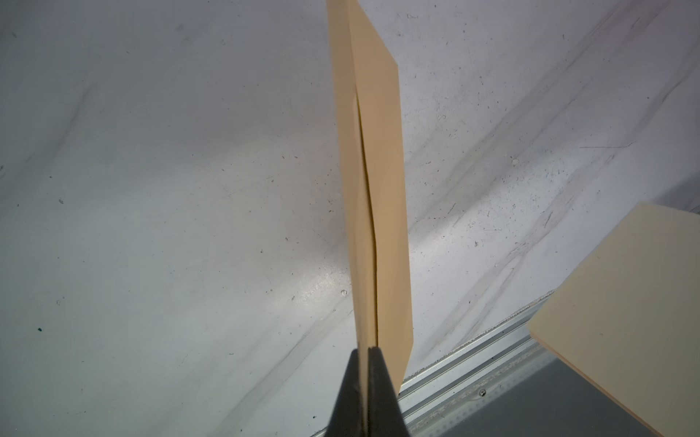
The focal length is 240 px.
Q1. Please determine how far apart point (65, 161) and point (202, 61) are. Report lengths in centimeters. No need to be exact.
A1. 12 centimeters.

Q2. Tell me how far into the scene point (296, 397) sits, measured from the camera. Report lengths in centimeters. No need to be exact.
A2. 26 centimeters.

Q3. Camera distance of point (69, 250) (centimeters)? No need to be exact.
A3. 18 centimeters.

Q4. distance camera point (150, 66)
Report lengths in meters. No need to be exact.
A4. 0.18 meters.

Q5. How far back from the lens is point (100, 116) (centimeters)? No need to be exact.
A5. 17 centimeters.

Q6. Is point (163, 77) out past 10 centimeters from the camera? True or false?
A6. True.

